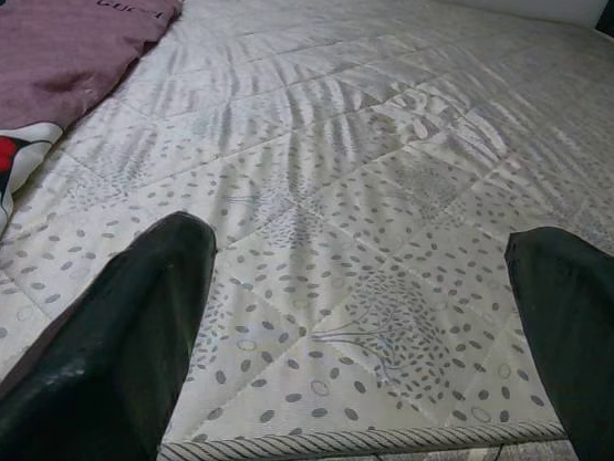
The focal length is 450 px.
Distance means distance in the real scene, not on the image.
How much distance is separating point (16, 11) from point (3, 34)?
0.304 ft

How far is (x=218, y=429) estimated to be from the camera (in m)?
0.235

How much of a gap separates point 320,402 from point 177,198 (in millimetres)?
208

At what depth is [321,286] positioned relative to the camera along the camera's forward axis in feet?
1.066

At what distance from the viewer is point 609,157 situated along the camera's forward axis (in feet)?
1.987

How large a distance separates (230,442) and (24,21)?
601 mm

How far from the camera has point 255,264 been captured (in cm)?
33.2

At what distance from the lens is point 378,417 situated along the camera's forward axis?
0.828 ft

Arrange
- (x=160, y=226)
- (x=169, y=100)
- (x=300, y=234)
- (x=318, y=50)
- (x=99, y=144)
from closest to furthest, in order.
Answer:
1. (x=160, y=226)
2. (x=300, y=234)
3. (x=99, y=144)
4. (x=169, y=100)
5. (x=318, y=50)

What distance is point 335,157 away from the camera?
0.476m

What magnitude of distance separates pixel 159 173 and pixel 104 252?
0.356ft

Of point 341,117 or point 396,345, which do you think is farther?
point 341,117

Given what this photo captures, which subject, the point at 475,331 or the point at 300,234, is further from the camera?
the point at 300,234

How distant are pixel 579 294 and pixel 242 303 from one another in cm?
24.6

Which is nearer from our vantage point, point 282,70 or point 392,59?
point 282,70

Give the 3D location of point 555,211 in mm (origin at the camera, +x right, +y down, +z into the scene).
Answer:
(260, -19, 460)

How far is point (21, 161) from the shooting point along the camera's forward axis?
343 mm

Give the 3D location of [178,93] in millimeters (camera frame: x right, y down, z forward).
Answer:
(-150, -161, 533)

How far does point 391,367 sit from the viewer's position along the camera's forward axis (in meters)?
0.279

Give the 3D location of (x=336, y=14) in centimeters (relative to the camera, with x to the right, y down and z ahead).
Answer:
(6.5, -46.9, 96.7)

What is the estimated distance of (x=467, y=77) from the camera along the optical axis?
772 mm

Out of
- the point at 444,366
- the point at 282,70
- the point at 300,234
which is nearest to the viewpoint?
the point at 444,366

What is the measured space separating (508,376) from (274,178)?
25.5 centimetres
